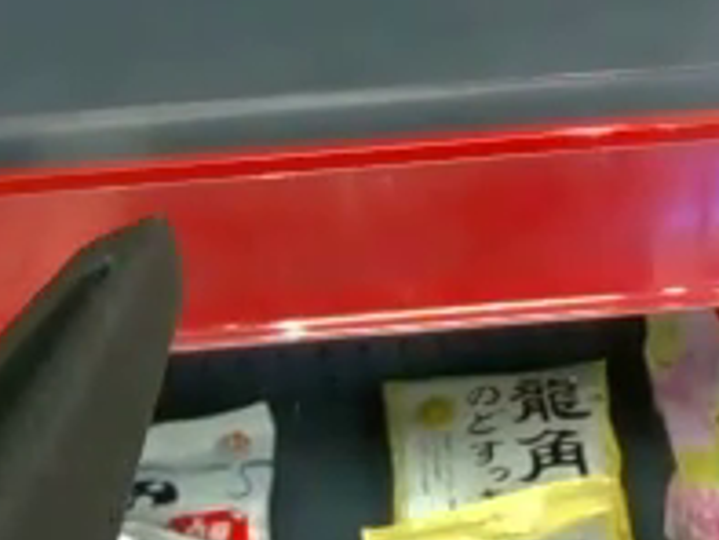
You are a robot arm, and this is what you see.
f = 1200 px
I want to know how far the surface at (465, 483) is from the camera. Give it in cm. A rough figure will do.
About 40 cm.

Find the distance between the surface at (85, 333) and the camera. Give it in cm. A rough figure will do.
About 11 cm.

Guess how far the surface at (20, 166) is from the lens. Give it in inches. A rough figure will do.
About 9 in.

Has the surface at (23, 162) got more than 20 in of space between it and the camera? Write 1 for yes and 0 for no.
0

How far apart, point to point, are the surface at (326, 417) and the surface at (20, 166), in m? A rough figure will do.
About 0.23 m.

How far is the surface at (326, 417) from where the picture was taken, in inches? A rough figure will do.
About 17 in.

